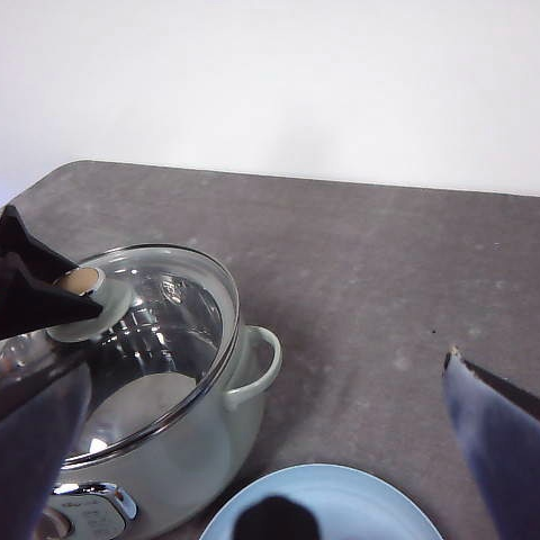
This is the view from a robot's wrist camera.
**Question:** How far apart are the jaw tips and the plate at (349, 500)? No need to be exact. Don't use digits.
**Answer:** thirty-three centimetres

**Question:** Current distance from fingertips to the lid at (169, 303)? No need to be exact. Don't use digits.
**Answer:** thirty-eight centimetres

